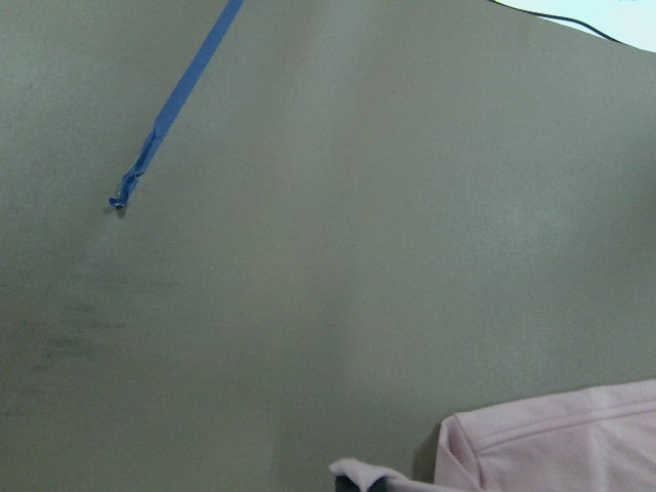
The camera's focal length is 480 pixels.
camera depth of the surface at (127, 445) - 20.3 centimeters
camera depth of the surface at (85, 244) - 24.0 centimeters
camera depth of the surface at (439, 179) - 28.3 centimeters
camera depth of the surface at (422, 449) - 21.7 centimeters
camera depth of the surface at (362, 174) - 27.8 centimeters
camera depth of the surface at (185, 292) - 23.5 centimeters
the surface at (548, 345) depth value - 24.6 centimeters
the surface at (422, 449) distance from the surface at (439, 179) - 15.0 centimeters
